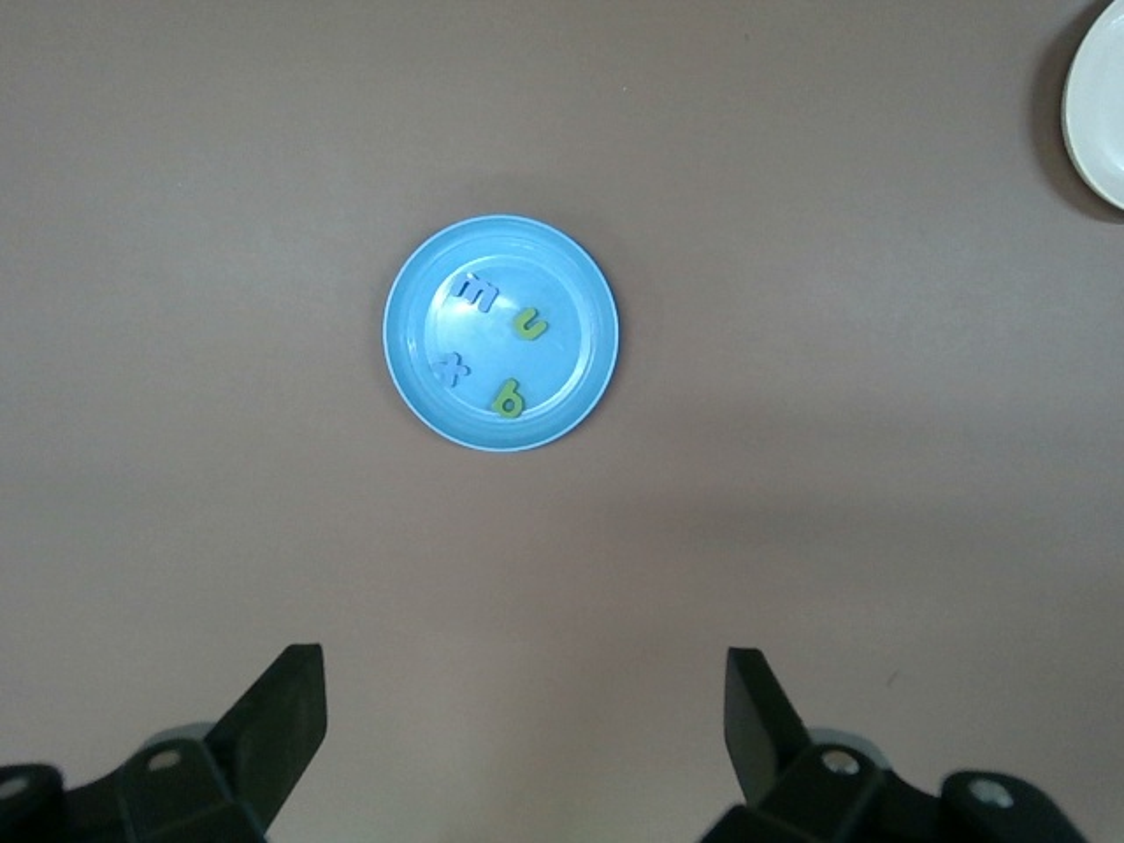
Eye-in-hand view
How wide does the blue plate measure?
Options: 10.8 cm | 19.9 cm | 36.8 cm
19.9 cm
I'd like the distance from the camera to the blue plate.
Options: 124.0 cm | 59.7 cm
59.7 cm
